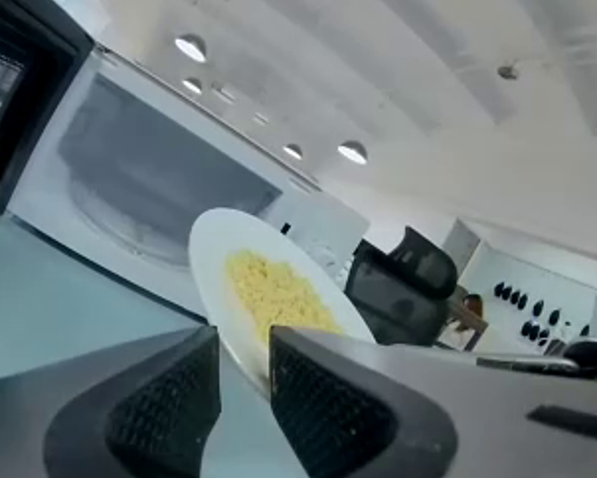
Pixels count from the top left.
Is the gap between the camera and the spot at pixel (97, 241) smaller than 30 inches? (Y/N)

Y

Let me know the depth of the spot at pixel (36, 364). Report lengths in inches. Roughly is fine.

roughly 7 inches

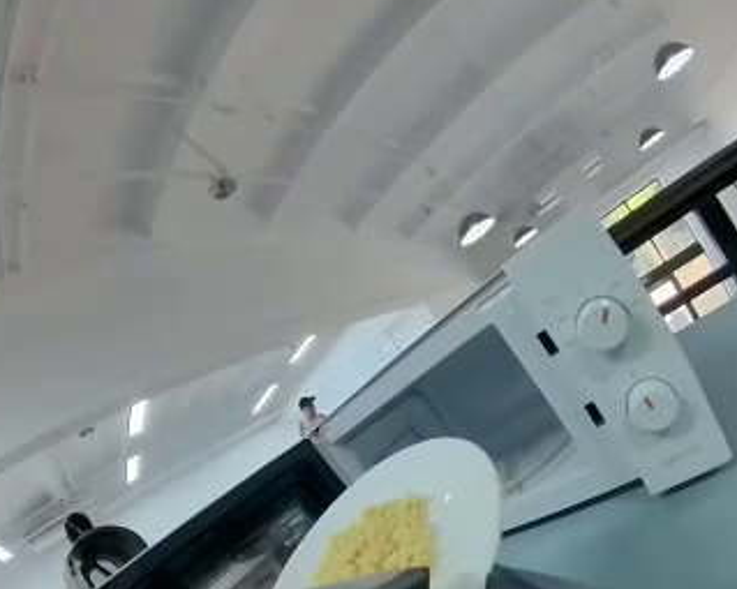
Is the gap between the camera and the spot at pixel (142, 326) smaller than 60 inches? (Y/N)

N

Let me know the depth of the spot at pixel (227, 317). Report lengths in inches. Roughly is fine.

roughly 129 inches

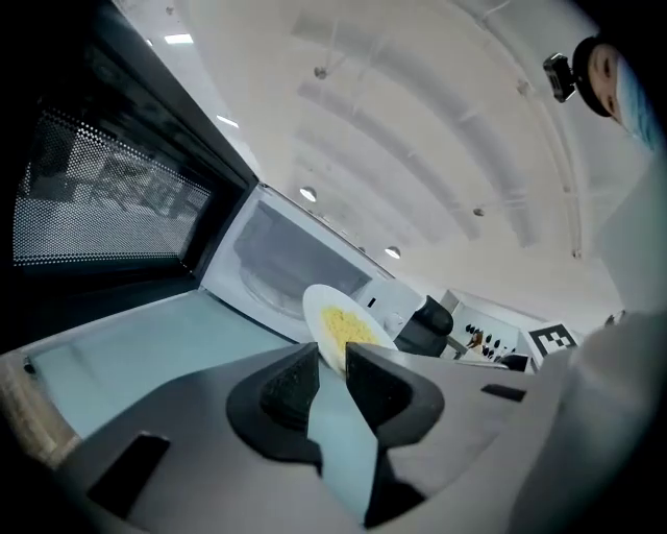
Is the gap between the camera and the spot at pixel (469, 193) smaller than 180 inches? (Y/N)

Y

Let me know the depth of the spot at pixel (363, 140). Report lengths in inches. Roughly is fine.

roughly 114 inches

